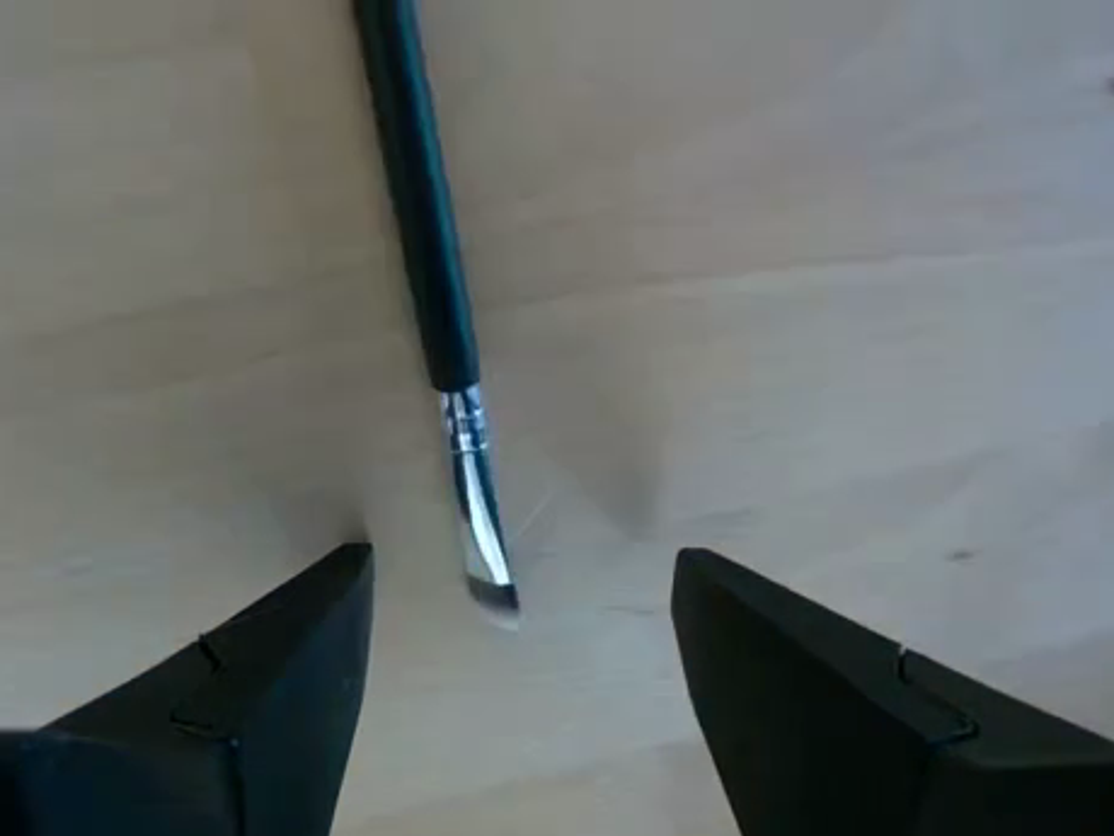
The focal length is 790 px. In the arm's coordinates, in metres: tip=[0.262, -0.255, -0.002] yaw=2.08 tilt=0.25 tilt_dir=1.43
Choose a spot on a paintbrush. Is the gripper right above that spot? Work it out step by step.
Paintbrush: pixel (439, 267)
Spot straight below the gripper: (512, 561)
Offset right in the image ~ -0.011 m
Offset up in the image ~ 0.044 m
Image right, in the arm's axes = (cos(yaw), sin(yaw)) = (cos(2.08), sin(2.08)) = (-0.487, 0.873)
Image up, in the arm's axes = (-sin(yaw), cos(yaw)) = (-0.873, -0.487)
Move = offset right * image right + offset up * image up = -0.011 * (-0.487, 0.873) + 0.044 * (-0.873, -0.487) = (-0.033, -0.031) m
Target = tip + move = (0.262, -0.255) + (-0.033, -0.031) = (0.229, -0.286) m
Length of the move = sqrt((-0.033)**2 + (-0.031)**2) = 0.045 m
Lined up (within 0.02 m)? 0.045 >= 0.02, so no
